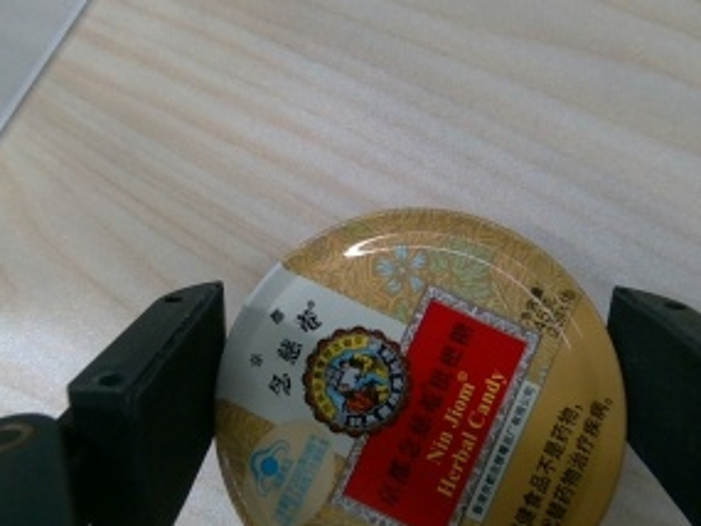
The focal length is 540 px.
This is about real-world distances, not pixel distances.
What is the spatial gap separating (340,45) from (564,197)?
61mm

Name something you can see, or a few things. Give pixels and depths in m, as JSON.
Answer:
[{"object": "round gold candy tin", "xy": [419, 387], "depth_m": 0.076}]

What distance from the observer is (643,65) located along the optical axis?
0.119 meters

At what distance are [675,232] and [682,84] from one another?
0.034 metres

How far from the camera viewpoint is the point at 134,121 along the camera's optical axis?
0.125 m

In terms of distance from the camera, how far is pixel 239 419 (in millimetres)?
78

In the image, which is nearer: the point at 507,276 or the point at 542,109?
the point at 507,276

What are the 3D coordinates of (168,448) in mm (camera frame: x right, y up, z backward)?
(-23, -24, -69)

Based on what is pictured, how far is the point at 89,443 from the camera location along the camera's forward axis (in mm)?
62

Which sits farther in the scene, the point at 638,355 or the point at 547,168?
the point at 547,168

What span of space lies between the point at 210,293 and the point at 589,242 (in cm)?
8.0

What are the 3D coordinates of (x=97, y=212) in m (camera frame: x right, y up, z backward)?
(-0.057, 0.011, -0.122)

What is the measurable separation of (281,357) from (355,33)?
0.082 meters

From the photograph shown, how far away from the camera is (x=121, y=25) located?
0.128 metres

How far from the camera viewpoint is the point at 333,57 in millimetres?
124

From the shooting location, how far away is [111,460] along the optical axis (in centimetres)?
6.2

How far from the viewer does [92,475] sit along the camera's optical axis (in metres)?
0.063
